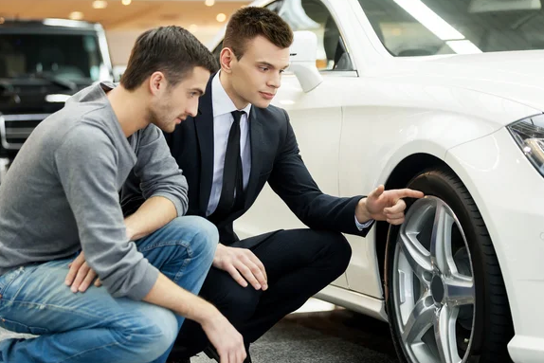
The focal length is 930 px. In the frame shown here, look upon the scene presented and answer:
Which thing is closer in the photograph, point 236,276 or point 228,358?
point 228,358

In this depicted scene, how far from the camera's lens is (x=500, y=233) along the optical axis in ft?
7.84

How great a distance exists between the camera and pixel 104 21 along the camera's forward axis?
90.0ft

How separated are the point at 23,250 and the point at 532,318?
1.32 m

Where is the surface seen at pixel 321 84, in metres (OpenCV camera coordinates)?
(0.18, -0.35, 3.42)

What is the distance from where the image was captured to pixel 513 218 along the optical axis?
2360mm

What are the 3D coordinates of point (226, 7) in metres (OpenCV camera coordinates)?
(-1.14, -4.41, 23.62)

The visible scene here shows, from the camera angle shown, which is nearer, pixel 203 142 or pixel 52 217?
pixel 52 217

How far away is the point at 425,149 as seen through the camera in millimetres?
2722

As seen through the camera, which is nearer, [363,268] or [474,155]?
[474,155]

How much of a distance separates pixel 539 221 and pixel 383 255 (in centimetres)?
89

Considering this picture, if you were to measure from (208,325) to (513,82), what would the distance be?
106 centimetres

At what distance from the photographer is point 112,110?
2400mm

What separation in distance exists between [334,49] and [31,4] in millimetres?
20275

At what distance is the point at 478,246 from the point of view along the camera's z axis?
8.18ft

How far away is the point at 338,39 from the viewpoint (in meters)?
3.59

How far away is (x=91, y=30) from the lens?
8.51 m

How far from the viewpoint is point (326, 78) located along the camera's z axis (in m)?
3.45

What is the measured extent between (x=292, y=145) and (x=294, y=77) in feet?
2.04

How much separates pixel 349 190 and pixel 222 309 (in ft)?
2.13

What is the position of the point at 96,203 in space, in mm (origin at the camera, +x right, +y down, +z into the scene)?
(-419, 52, 2225)
